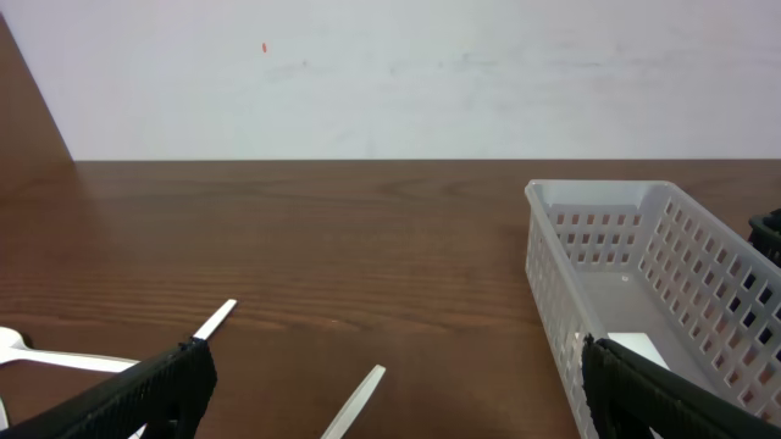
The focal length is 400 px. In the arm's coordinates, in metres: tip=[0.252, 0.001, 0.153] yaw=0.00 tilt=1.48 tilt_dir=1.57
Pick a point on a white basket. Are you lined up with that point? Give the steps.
White basket: pixel (635, 281)
Where the gripper would land, going straight down: below the image
Gap right in the image: about 0.226 m
Gap up in the image: about 0.221 m
Image right, in the arm's axes = (cos(yaw), sin(yaw)) = (cos(0.00), sin(0.00)) = (1.000, 0.000)
Image up, in the arm's axes = (-sin(yaw), cos(yaw)) = (0.000, 1.000)
Move = gap right * image right + gap up * image up = 0.226 * (1.000, 0.000) + 0.221 * (0.000, 1.000) = (0.226, 0.221) m
New position = tip + move = (0.252, 0.001) + (0.226, 0.221) = (0.478, 0.222) m
Length of the move = sqrt(0.226^2 + 0.221^2) = 0.316 m
Lined up (within 0.02 m)? 0.316 >= 0.02, so no
